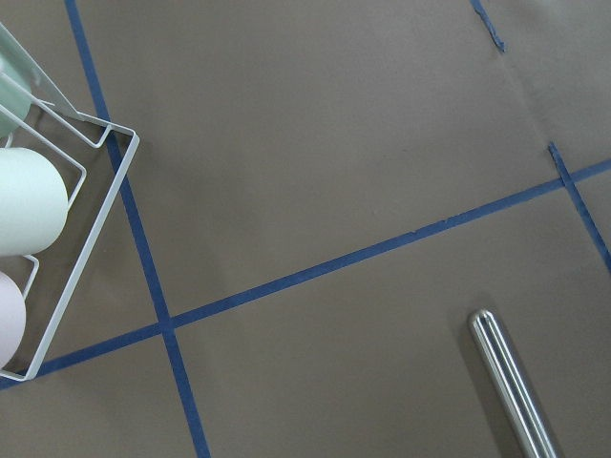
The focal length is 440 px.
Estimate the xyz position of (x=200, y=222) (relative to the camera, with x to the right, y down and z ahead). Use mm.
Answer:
(-92, -8, 387)

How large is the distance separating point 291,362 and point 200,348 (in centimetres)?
7.6

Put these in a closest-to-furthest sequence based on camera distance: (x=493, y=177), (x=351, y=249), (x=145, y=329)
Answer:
(x=145, y=329)
(x=351, y=249)
(x=493, y=177)

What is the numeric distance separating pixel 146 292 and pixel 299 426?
0.548 feet

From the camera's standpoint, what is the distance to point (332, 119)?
420 mm

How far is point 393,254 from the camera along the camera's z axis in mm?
398

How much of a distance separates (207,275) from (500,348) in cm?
26.2

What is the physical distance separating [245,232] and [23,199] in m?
0.169

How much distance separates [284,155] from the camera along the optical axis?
0.408 metres

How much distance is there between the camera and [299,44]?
17.09 inches

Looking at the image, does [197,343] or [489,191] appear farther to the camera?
[489,191]

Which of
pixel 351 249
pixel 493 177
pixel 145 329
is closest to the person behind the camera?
pixel 145 329

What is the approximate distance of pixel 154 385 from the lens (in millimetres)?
356

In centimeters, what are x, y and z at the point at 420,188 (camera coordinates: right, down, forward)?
(10.7, -4.0, 41.4)

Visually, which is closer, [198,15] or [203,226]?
[203,226]

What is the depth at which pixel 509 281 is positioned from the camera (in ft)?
1.323

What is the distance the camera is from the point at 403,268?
0.396 meters

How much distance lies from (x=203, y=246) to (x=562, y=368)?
33.3 centimetres

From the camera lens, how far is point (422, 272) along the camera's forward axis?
39.7 centimetres

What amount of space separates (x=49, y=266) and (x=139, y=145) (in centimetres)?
12.7

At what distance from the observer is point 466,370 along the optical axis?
0.382 metres

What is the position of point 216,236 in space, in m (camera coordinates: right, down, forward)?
(-0.078, 0.004, 0.386)
